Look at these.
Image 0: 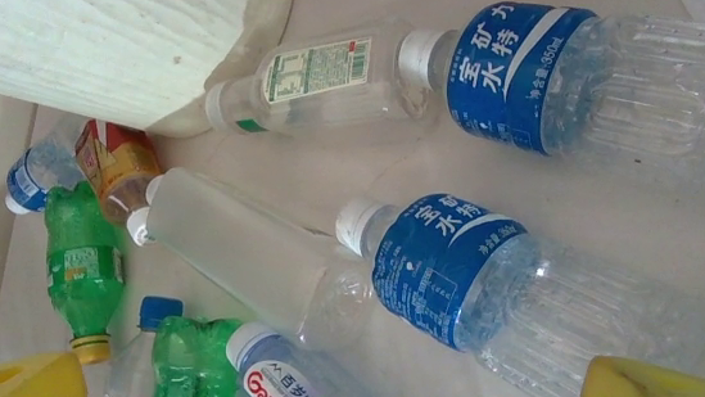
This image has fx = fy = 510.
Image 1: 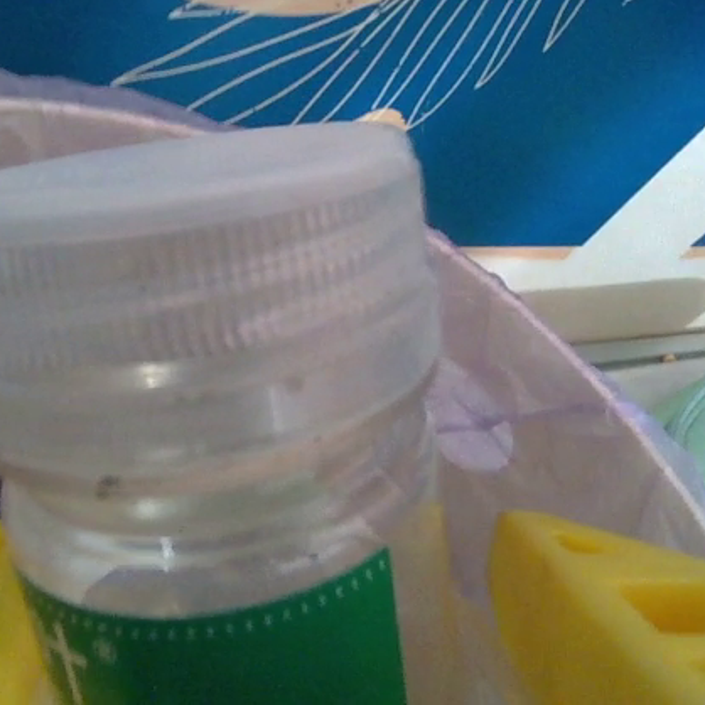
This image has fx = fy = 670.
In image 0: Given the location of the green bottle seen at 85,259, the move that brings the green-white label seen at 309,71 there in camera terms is 19.9 centimetres to the left, 12.5 centimetres down and 14.9 centimetres forward.
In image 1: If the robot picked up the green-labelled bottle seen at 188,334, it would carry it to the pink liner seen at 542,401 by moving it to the right in the frame.
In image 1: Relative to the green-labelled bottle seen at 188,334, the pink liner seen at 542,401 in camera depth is farther.
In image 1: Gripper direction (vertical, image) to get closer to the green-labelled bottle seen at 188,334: up.
